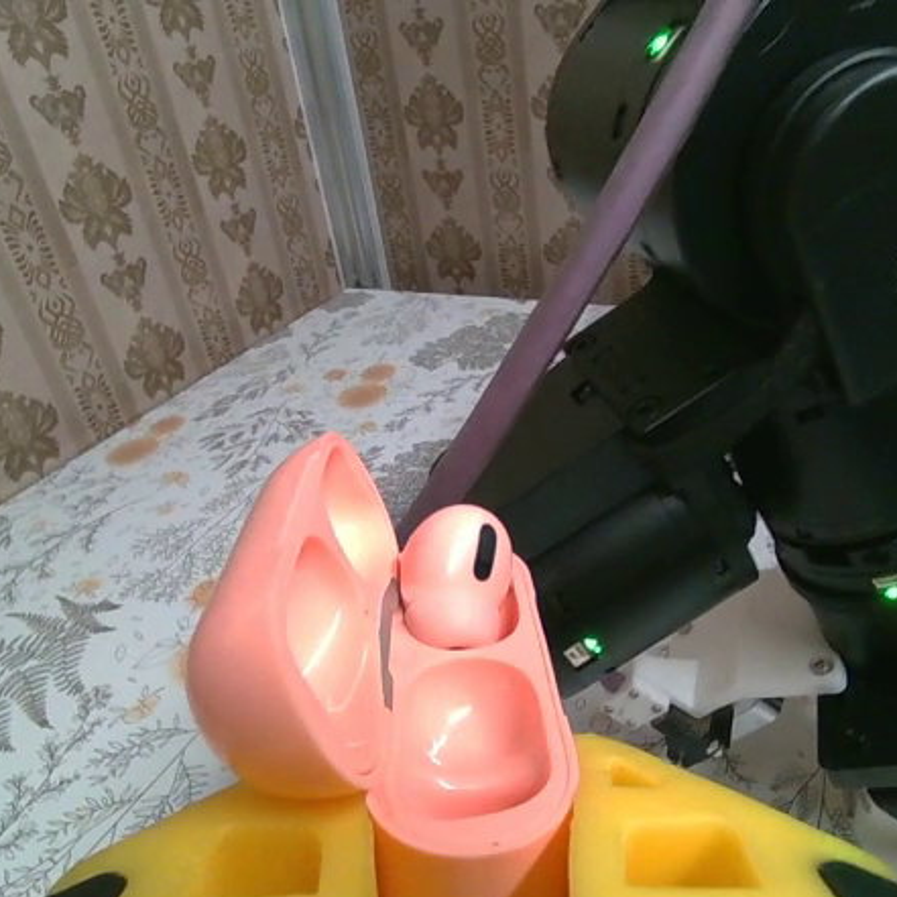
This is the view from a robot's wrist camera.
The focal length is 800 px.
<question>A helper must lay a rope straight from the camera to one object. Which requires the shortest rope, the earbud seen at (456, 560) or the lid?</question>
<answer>The lid</answer>
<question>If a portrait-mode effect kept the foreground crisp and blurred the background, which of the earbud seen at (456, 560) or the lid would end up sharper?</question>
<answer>The lid</answer>
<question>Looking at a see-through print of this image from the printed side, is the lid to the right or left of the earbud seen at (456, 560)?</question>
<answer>Left</answer>
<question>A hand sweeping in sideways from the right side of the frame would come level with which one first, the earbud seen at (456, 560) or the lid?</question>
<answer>The earbud</answer>
